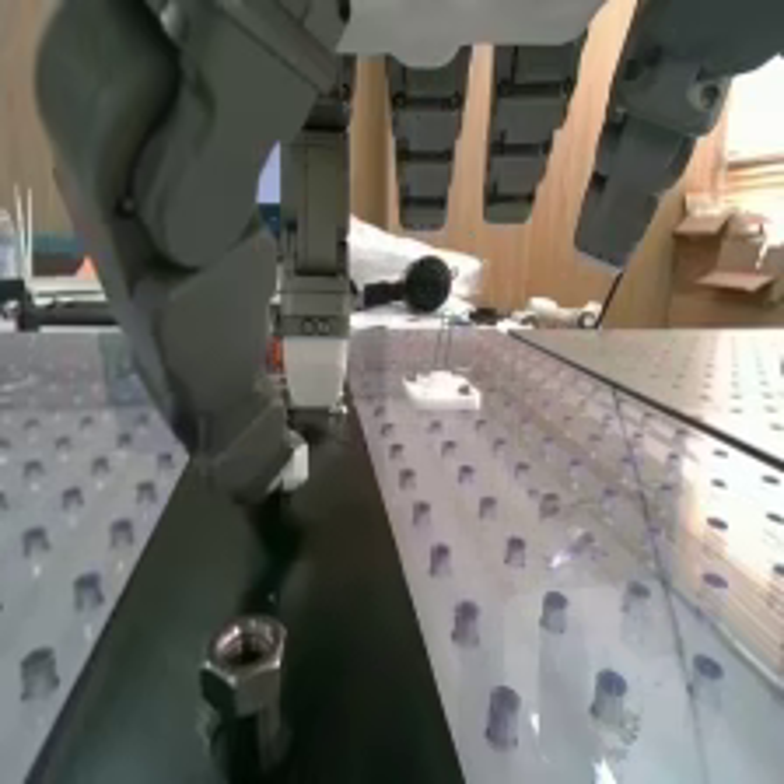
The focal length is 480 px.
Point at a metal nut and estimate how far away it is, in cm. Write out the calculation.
Location: (239, 670)
Opposite edges: (204, 666), (281, 666)
Span in pixels = 281 − 204 = 77 px
Actual span ≈ 1.2 cm
Depth = focal length × actual span ÷ span in pixels = 480 × 1.2 ÷ 77 = 7.5 cm
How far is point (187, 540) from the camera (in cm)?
13.4
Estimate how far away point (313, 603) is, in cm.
11.3
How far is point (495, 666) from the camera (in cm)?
10.9
